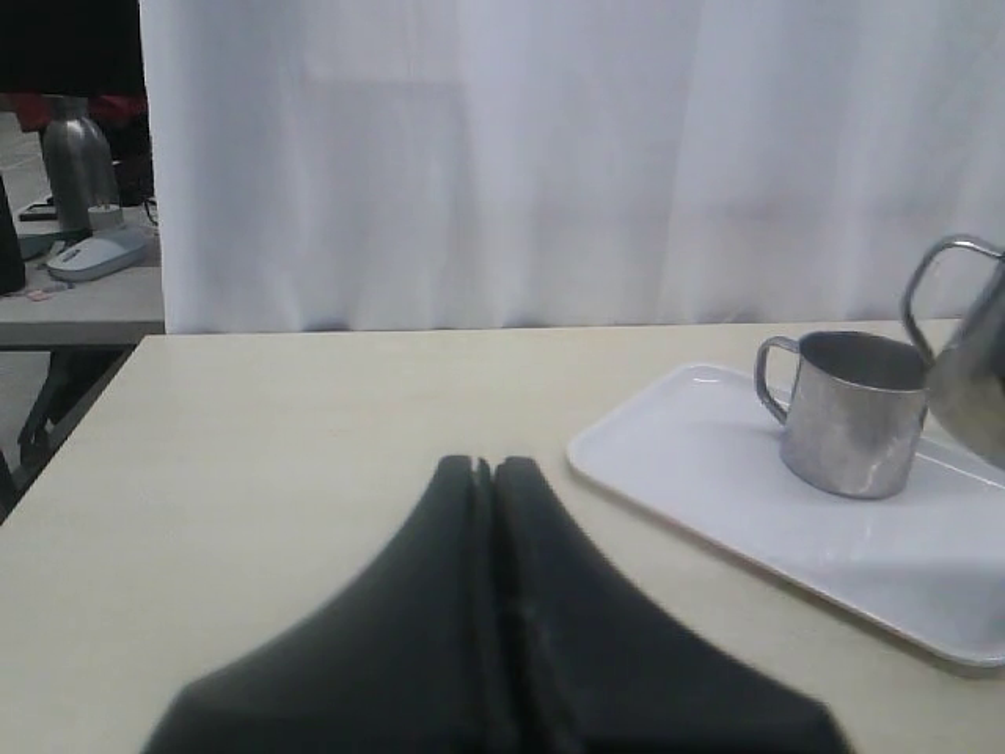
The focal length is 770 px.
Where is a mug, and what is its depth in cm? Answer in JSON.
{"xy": [853, 420], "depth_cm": 46.4}
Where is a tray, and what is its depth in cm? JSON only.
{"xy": [913, 561], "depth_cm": 43.9}
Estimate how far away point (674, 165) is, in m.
0.66
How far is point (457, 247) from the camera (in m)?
0.69
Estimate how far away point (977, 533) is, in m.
0.46
